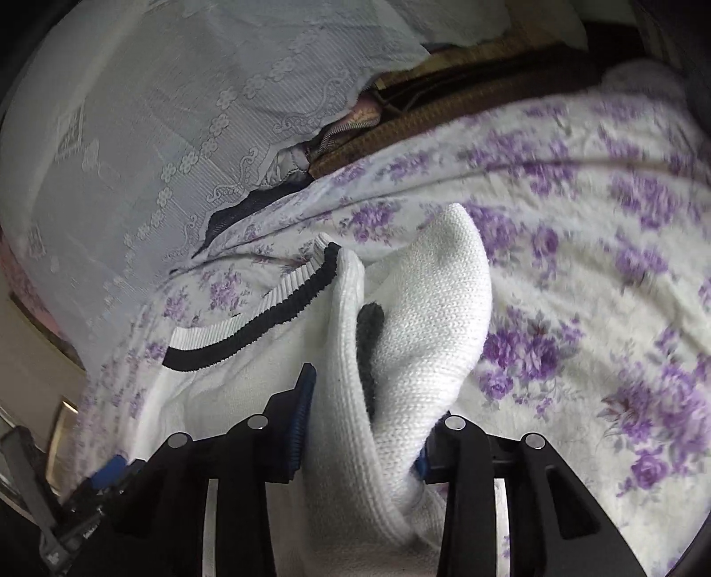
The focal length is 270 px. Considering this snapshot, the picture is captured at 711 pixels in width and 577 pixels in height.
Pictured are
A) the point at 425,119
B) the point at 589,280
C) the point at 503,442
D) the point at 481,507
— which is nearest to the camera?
the point at 481,507

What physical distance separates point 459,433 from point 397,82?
51.2 centimetres

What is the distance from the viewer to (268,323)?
21.9cm

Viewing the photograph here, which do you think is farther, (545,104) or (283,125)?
(283,125)

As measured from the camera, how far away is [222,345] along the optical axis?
23.8 cm

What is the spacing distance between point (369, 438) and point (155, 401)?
0.303 m

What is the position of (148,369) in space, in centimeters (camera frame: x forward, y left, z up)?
(32.2, 32.4, -10.2)

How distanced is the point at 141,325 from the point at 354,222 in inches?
20.74

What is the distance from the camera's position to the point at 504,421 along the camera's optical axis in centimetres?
10.0

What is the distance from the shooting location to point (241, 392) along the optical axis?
0.549 feet

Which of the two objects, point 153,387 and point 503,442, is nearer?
point 503,442

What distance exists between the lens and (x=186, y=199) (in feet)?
1.637

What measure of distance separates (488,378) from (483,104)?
0.491 metres

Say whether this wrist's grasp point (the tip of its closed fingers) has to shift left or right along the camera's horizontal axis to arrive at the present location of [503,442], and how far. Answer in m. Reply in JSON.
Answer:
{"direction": "right", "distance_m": 0.045}

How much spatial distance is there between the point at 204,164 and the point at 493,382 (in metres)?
0.616

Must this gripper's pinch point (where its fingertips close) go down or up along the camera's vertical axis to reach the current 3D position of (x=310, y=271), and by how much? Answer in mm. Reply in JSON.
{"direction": "up", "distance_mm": 64}

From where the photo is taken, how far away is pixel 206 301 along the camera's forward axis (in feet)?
1.164

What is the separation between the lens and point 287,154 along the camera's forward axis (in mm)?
459

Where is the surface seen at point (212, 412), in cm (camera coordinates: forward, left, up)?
(17.0, 10.7, -8.1)

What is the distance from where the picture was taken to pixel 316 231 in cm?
27.1

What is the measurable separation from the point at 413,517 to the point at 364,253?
18.5 centimetres

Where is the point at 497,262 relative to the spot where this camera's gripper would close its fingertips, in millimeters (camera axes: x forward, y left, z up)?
(21, -84, 62)

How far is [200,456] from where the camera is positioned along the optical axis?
0.063 m

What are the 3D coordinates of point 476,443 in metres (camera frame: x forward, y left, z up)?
(0.066, -0.034, -0.040)

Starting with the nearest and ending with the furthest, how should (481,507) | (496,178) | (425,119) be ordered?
(481,507) < (496,178) < (425,119)

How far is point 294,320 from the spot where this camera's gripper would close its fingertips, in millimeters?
87

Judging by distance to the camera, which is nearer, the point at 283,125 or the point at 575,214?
the point at 575,214
